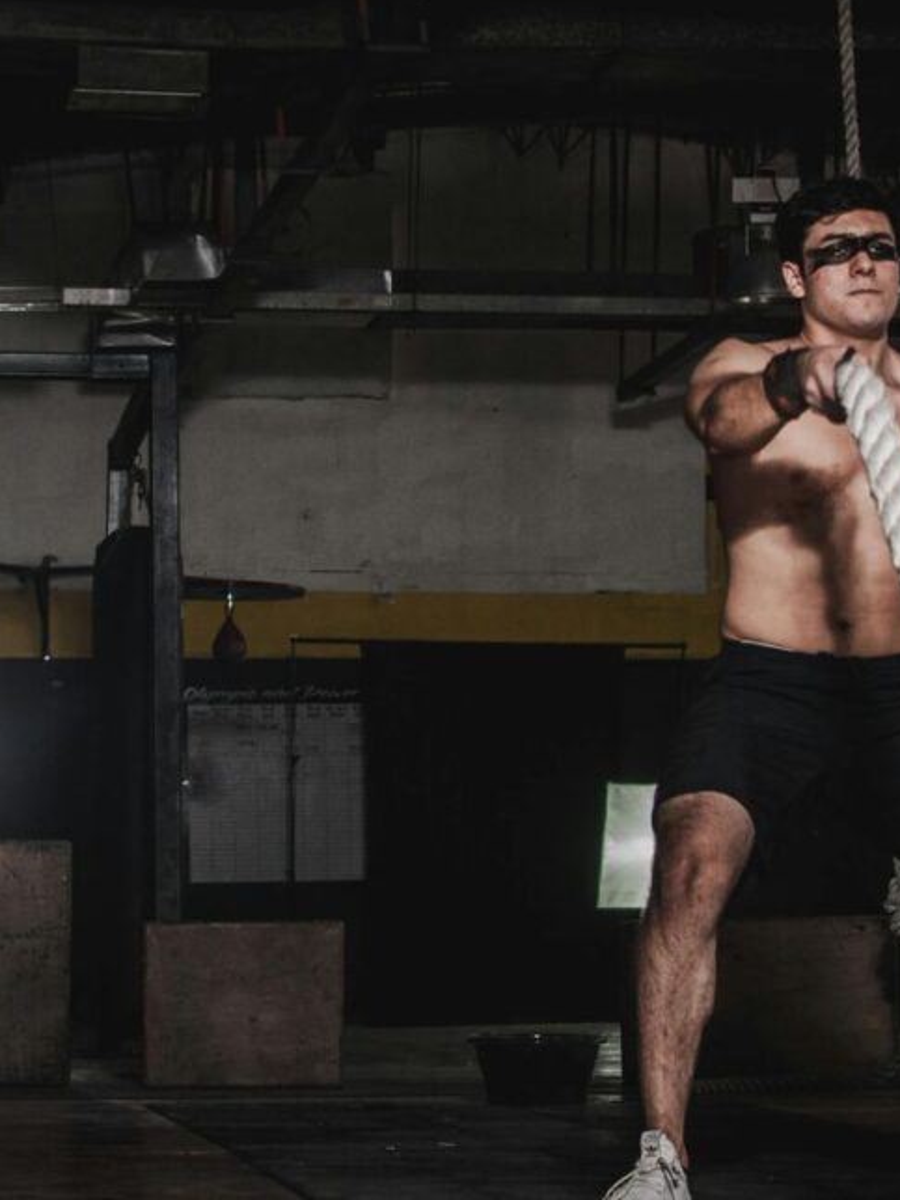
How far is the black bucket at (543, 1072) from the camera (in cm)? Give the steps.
Endpoints: (471, 1046), (601, 1046)
Physical size ≈ 34.9 cm
Apparent size = 601 - 471 = 130 px
Focal length ≈ 2370 px
Depth = focal length * physical size / apparent size = 2370 * 34.9 / 130 = 636.3 cm
